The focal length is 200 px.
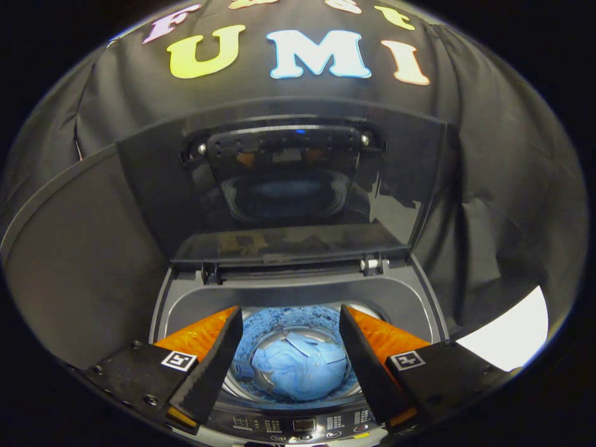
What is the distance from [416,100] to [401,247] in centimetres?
73.7

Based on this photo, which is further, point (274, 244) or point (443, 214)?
point (443, 214)

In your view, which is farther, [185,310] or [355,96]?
[355,96]

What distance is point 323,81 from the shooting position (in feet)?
1.742

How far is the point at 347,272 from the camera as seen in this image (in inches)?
10.17

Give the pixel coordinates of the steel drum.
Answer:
(290, 323)

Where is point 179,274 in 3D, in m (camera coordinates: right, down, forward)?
(-0.178, 0.086, 0.258)

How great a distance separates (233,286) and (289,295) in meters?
0.073

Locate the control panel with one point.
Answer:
(296, 425)

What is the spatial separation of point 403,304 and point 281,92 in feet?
2.463

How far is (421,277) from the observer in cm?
23.7

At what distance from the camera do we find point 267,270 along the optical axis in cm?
26.5

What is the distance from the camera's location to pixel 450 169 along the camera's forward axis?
677 millimetres

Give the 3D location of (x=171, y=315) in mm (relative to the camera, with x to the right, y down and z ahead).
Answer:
(-168, 138, 204)

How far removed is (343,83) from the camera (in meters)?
0.534

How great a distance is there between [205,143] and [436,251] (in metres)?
1.001

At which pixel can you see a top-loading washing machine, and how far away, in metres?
(184, 298), 0.227 metres

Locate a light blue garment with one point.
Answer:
(299, 369)

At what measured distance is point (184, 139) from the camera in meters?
0.164

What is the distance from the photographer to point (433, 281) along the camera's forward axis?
72.4 cm
